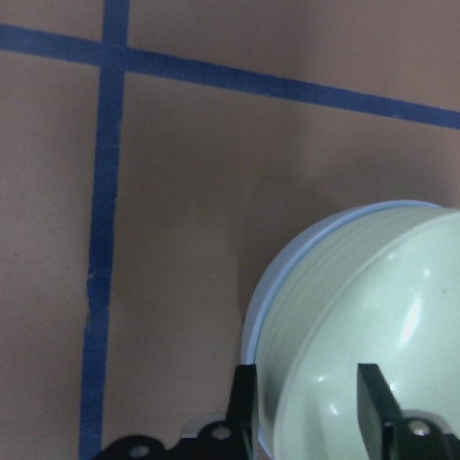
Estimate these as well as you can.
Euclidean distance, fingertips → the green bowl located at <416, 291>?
Around 10.1 cm, I'd say.
